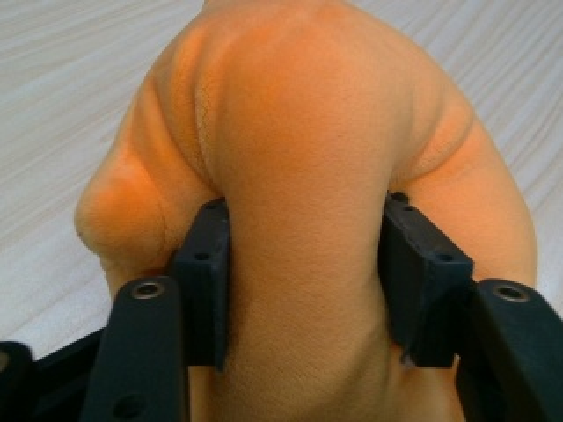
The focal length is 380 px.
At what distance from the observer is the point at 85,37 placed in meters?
0.223

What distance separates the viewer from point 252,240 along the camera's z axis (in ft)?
0.270

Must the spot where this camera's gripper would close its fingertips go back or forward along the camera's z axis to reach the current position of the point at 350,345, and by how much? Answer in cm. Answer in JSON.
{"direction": "back", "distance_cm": 3.4}

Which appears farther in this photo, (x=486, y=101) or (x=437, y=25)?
(x=437, y=25)

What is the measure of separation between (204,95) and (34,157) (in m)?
0.134

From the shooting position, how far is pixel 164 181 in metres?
0.098

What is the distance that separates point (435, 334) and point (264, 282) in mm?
36

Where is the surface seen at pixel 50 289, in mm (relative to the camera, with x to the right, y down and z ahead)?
(-91, 31, 147)

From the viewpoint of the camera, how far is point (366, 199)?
82 mm

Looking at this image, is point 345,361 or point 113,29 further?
point 113,29

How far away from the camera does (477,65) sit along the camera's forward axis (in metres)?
0.240

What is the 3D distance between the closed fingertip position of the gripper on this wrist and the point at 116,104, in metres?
0.142

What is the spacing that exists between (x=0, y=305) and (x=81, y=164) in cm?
6.9

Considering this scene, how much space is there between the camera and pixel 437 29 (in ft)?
0.841

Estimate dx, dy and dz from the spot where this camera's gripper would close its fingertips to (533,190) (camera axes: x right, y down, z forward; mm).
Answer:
(119, -18, 79)

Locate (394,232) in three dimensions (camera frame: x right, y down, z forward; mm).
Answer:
(26, 5, 87)

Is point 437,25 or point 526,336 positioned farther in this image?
point 437,25

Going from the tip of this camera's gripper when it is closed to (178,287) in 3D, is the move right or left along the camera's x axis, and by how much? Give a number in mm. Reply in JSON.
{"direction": "left", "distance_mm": 27}

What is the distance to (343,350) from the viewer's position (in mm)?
79

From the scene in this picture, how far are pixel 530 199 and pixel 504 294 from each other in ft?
0.481

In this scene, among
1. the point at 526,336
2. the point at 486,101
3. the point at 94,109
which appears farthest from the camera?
the point at 486,101

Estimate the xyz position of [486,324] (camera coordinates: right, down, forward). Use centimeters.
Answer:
(3.4, 1.9, 6.3)

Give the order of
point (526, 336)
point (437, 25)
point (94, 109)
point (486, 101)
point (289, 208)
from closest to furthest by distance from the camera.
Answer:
point (526, 336)
point (289, 208)
point (94, 109)
point (486, 101)
point (437, 25)

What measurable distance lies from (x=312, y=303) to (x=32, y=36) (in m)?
0.242

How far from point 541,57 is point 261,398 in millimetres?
280

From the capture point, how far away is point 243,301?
3.26 inches

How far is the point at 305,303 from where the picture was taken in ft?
0.260
